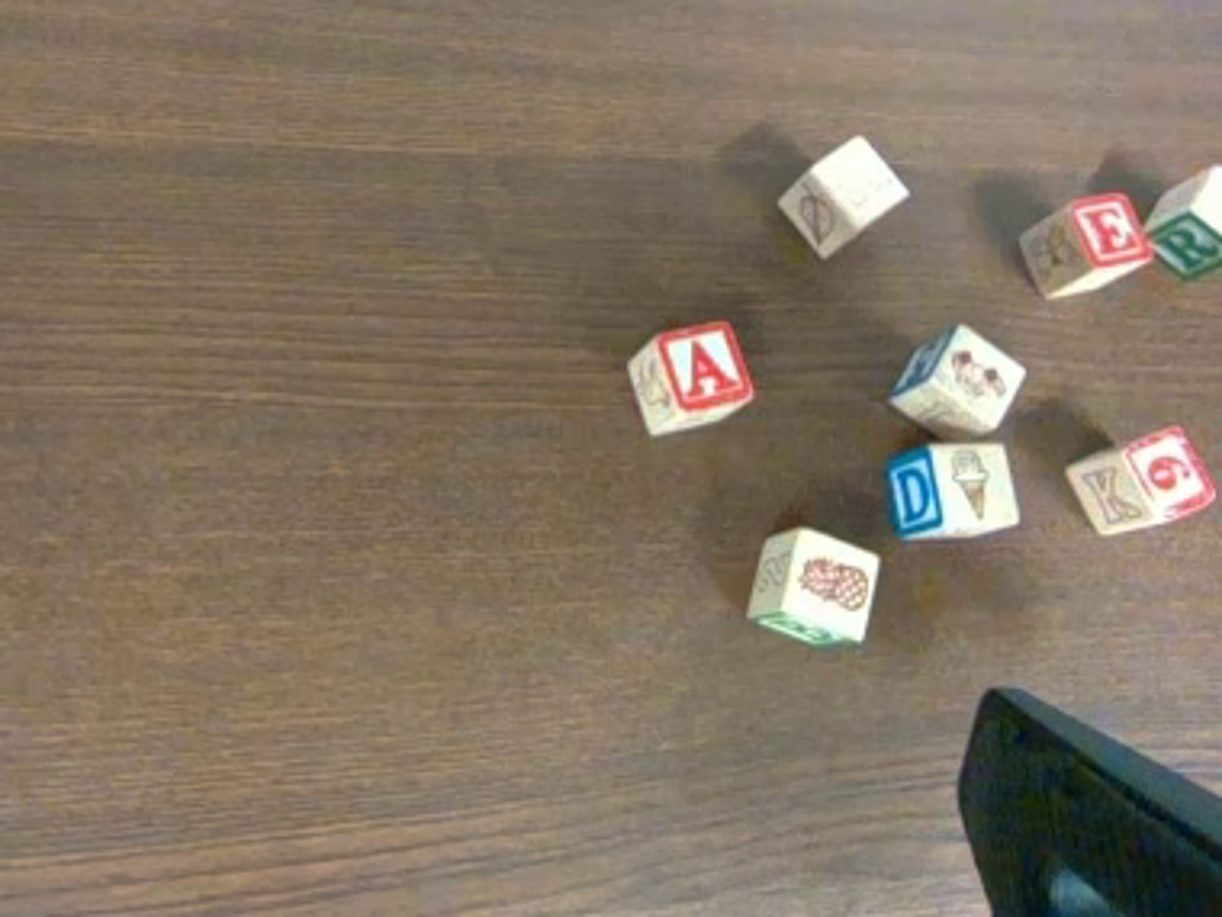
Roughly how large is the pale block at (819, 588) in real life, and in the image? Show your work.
Actual span ≈ 4.0 cm
Opposite edges: (756, 572), (874, 602)
Span in pixels = √((874 - 756)² + (602 - 572)²) = 122 px
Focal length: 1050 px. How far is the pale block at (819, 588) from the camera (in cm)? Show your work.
Depth = focal length · actual span / span in pixels = 1050 · 4.0 / 122 = 34.4 cm
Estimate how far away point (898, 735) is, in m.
0.372
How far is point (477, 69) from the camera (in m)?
0.431
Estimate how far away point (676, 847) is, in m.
0.347
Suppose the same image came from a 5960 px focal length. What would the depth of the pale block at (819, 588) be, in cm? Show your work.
Depth = focal length · actual span / span in pixels = 5960 · 4.0 / 122 = 195.4 cm
